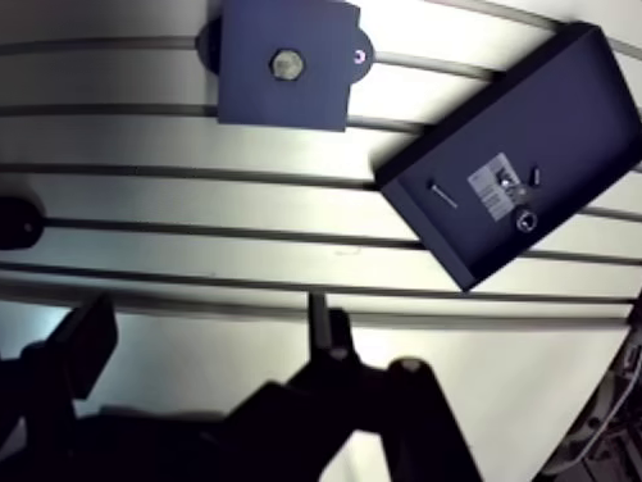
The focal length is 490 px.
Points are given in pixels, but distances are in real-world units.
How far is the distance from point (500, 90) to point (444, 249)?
131 millimetres

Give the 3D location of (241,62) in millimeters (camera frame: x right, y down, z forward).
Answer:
(-43, -98, 255)

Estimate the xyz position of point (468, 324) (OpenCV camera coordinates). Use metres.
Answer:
(0.141, 0.079, 0.450)

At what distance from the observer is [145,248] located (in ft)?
1.29

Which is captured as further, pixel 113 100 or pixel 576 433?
pixel 576 433

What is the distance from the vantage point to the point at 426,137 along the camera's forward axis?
35.2 centimetres

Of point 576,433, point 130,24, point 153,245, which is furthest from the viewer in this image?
point 576,433

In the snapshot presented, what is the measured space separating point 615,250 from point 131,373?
49.8 cm

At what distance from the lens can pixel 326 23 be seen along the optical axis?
248 millimetres

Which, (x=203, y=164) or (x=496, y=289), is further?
(x=496, y=289)

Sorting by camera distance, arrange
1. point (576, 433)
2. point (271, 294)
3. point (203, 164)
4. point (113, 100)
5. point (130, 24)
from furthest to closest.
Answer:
1. point (576, 433)
2. point (271, 294)
3. point (203, 164)
4. point (113, 100)
5. point (130, 24)

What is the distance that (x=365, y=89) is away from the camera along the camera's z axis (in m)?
0.34

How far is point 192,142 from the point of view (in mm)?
349

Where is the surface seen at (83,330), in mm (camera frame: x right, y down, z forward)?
(-74, 28, 139)

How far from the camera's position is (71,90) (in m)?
0.32

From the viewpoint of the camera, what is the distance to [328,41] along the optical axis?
0.25 metres

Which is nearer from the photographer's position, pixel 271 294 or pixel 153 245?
pixel 153 245

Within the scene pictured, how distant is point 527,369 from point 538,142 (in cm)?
25.3

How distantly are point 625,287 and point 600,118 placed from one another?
0.21m

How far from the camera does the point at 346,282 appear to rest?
42.2cm

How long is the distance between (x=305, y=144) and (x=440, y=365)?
0.26 m

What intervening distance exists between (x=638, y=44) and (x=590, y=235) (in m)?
0.18

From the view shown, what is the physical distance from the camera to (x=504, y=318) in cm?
45.8
